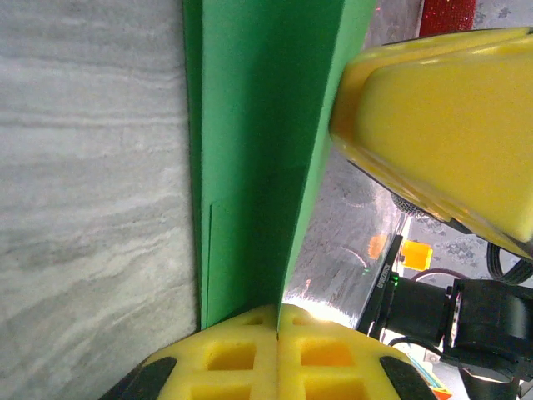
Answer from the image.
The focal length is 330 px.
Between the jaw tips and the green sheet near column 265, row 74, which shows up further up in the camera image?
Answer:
the green sheet near column 265, row 74
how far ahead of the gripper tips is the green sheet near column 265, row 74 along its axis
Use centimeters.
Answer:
0.6 centimeters
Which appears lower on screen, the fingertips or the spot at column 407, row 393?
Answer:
the spot at column 407, row 393
